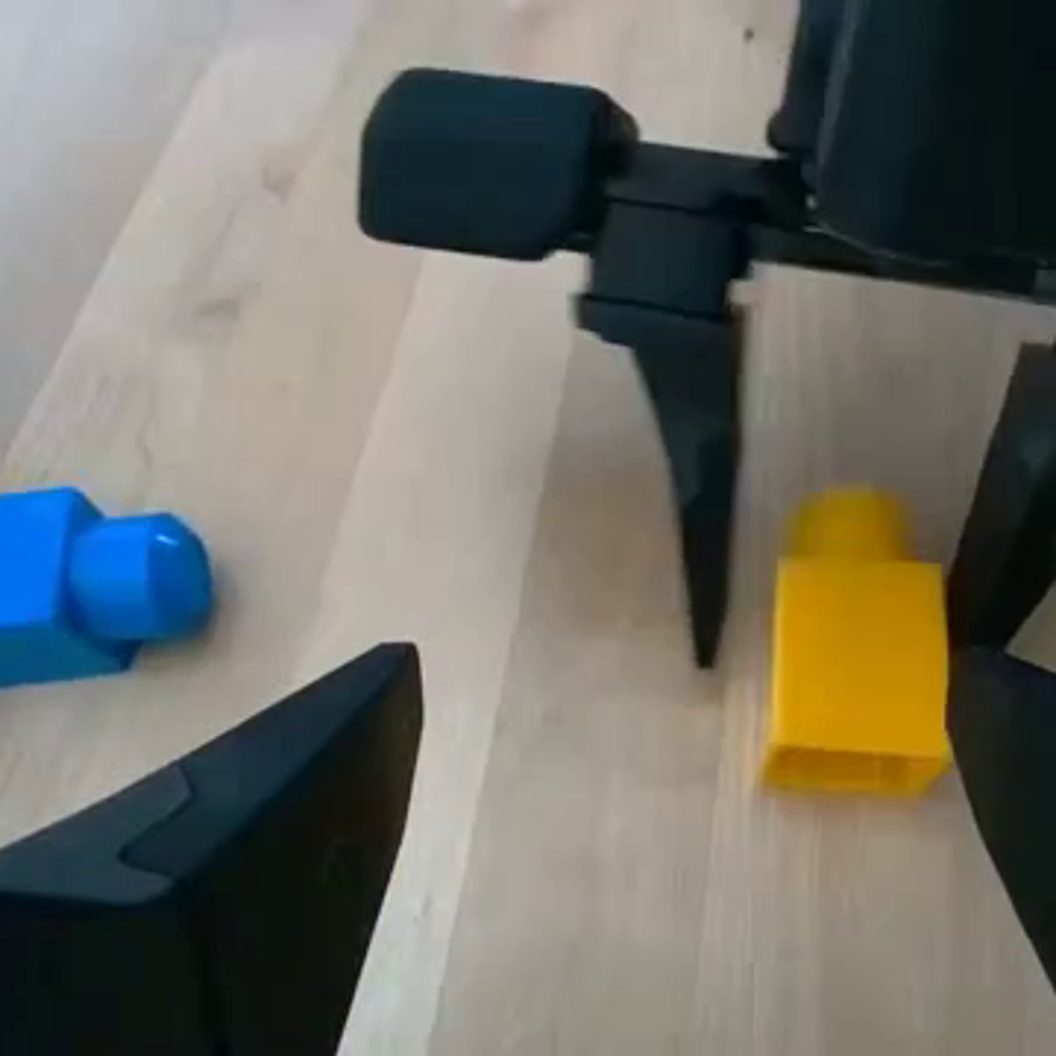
Q1. Compared with panning left, does panning the camera right carry more or less chance of the blue block at pixel <33, 588> blocking the middle of the view?
A1. less

Q2. Pushing the blue block at pixel <33, 588> leftward: does that bring it nearer the image centre?
A2. no

